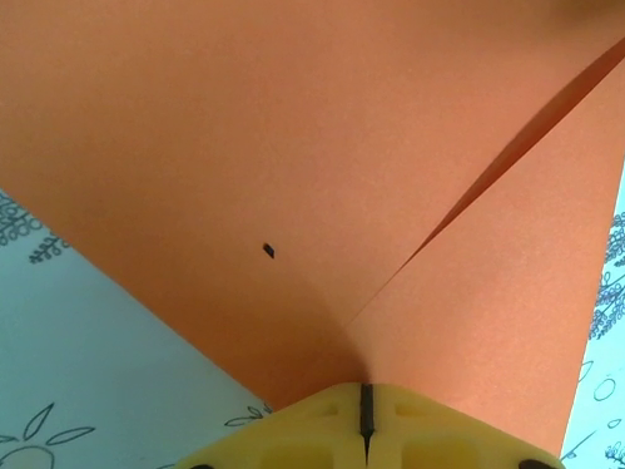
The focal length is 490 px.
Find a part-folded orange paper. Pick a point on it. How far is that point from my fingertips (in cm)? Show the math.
Where the fingertips would meet: at (366, 407), depth ~ 9.4 cm
Part-folded orange paper: at (393, 105), depth ~ 8.0 cm
Ahead = object depth - fingertip depth = 8.0 - 9.4 = -1.4 cm
Right of the fingertips ~ 0.4 cm
Down from the fingertips ~ -5.5 cm
Distance = sqrt(ahead**2 + right**2 + down**2) = sqrt((-1.4)**2 + 0.4**2 + (-5.5)**2) = 5.7 cm
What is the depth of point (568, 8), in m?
0.09
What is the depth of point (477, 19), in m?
0.08
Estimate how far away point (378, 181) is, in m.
0.08
